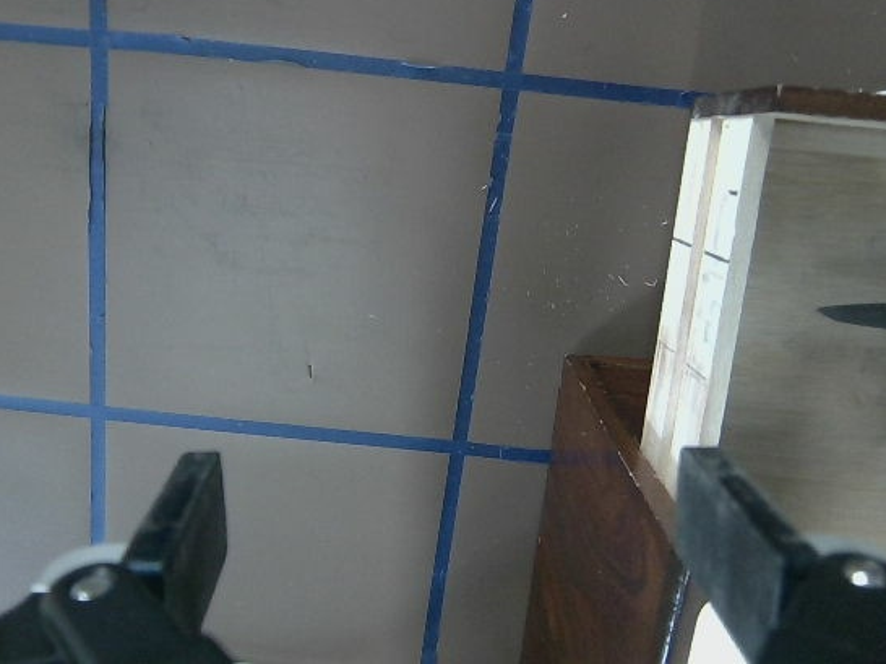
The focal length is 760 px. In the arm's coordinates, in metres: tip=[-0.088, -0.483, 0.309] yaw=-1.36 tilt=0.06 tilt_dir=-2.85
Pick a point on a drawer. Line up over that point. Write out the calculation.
Drawer: pixel (773, 293)
Spot straight below the gripper: (424, 203)
Gap right in the picture ~ 0.157 m
Gap up in the picture ~ -0.023 m
Picture right, in the arm's axes = (cos(yaw), sin(yaw)) = (cos(-1.36), sin(-1.36)) = (0.209, -0.978)
Picture up, in the arm's axes = (-sin(yaw), cos(yaw)) = (0.978, 0.209)
Move = gap right * picture right + gap up * picture up = 0.157 * (0.209, -0.978) + (-0.023) * (0.978, 0.209) = (0.010, -0.158) m
Target = tip + move = (-0.088, -0.483) + (0.010, -0.158) = (-0.078, -0.641) m
Length of the move = sqrt(0.010**2 + (-0.158)**2) = 0.158 m
Lined up before moving (within 0.02 m)? 0.158 >= 0.02, so no
